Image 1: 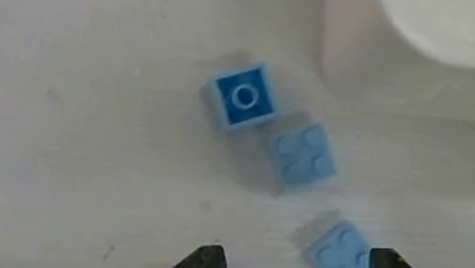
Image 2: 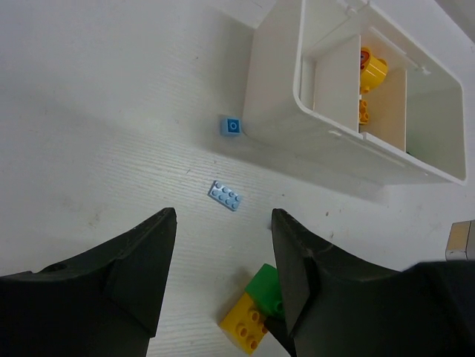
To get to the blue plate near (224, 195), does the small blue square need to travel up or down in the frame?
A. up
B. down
B
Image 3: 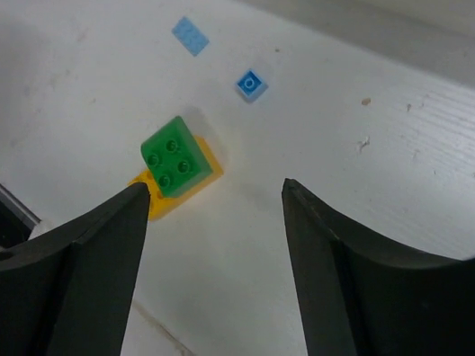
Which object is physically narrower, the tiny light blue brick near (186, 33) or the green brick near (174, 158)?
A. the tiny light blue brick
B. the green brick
A
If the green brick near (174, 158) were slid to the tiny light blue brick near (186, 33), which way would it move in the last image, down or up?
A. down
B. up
B
